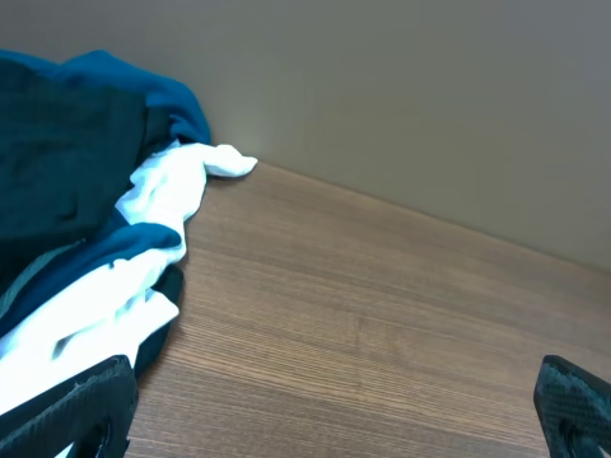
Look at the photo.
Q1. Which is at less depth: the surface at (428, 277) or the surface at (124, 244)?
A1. surface at (124, 244)

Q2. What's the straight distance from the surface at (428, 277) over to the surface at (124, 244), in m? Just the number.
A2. 0.33

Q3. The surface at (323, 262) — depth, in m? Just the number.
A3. 0.44

